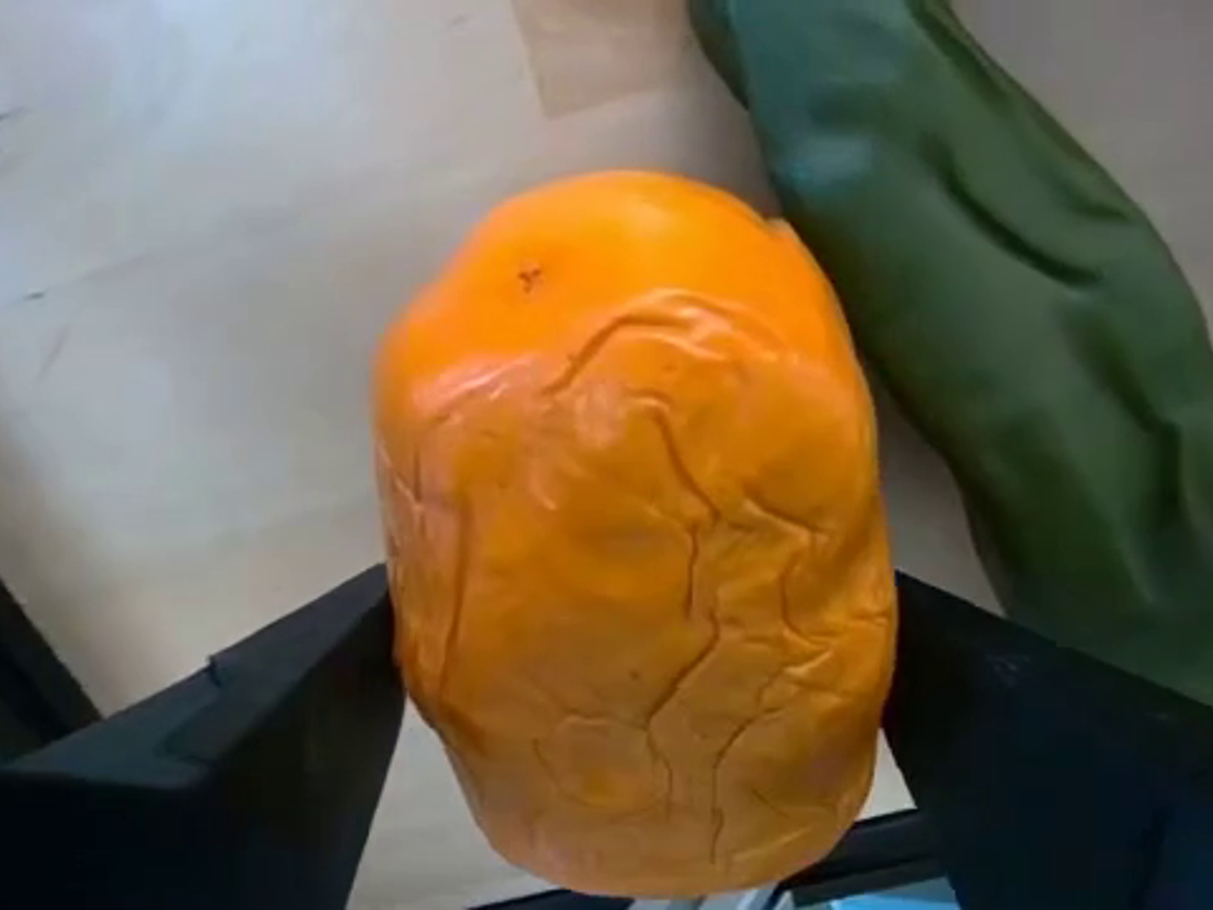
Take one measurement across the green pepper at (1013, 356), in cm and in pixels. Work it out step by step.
True size ≈ 3.1 cm
Edges: (908, 415), (1177, 265)
Size in pixels = √((1177 − 908)² + (415 − 265)²) = 308 px
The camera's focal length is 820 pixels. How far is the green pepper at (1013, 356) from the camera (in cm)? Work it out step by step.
Distance = focal length × true size ÷ size in pixels = 820 × 3.1 ÷ 308 = 8.3 cm
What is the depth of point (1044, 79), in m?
0.101
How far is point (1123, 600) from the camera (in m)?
0.096
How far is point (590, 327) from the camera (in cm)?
7.0
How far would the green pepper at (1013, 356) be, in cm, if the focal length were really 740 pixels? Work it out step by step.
Distance = focal length × true size ÷ size in pixels = 740 × 3.1 ÷ 308 = 7.4 cm
